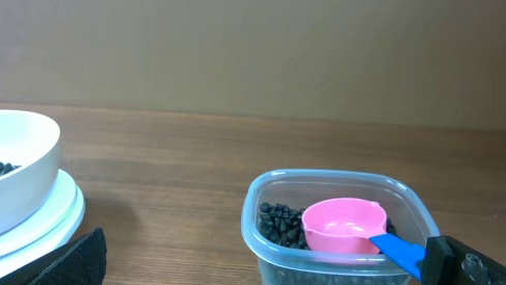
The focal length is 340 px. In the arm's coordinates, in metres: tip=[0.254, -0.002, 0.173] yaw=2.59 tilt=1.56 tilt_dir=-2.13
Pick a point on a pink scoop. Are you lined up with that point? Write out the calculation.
Pink scoop: at (343, 221)
Spot straight below the gripper: below the image
Offset right in the image ≈ 0.078 m
Offset up in the image ≈ 0.182 m
Image right, in the arm's axes = (cos(yaw), sin(yaw)) = (cos(2.59), sin(2.59)) = (-0.852, 0.524)
Image up, in the arm's axes = (-sin(yaw), cos(yaw)) = (-0.524, -0.852)
Move = offset right * image right + offset up * image up = 0.078 * (-0.852, 0.524) + 0.182 * (-0.524, -0.852) = (-0.162, -0.114) m
Goal = tip + move = (0.254, -0.002) + (-0.162, -0.114) = (0.092, -0.116) m
Length of the move = sqrt((-0.162)^2 + (-0.114)^2) = 0.198 m
Lined up (within 0.02 m)? 0.198 >= 0.02, so no
